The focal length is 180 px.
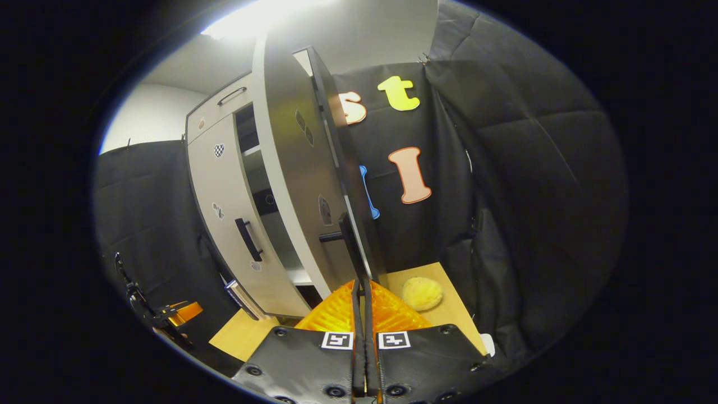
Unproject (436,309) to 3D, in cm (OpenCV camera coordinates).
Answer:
(30.5, 47.4, 58.4)

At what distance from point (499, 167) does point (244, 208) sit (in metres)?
0.816

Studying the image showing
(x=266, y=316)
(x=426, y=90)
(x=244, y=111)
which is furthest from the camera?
(x=426, y=90)

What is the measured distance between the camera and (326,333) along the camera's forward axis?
0.209 ft

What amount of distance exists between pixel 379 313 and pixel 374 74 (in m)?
1.107

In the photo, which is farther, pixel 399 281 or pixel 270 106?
pixel 399 281

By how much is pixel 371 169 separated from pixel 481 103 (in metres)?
0.602

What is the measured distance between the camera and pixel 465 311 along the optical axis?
51.1 centimetres

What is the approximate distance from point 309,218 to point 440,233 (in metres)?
0.920

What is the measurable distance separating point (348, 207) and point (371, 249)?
0.444 feet

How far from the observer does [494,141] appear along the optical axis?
1.515 ft

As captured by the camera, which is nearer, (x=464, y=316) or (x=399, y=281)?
(x=464, y=316)

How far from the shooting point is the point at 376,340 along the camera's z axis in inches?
2.39

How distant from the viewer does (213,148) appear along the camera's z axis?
35.7cm

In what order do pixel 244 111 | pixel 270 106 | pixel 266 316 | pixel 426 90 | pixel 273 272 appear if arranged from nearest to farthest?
pixel 270 106
pixel 244 111
pixel 273 272
pixel 266 316
pixel 426 90

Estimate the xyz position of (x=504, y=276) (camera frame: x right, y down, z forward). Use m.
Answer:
(0.717, 0.398, 0.632)

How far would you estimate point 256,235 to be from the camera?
0.408 metres

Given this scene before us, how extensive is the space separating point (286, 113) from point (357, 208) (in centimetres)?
26.8

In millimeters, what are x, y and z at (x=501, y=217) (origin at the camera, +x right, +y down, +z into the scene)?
(609, 55, 618)

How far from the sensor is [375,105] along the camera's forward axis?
78.5cm

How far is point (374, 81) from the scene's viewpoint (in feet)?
2.467

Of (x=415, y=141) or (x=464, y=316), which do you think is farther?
(x=415, y=141)

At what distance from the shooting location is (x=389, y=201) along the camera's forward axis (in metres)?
0.893
